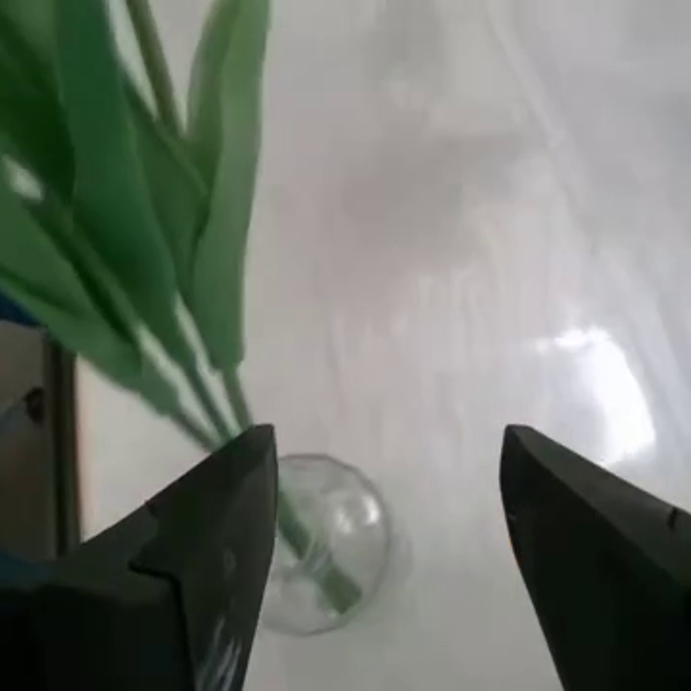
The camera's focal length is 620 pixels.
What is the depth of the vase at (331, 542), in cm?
29.7
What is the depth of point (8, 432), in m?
1.196
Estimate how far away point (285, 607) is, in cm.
30.4
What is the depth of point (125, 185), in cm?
10.9
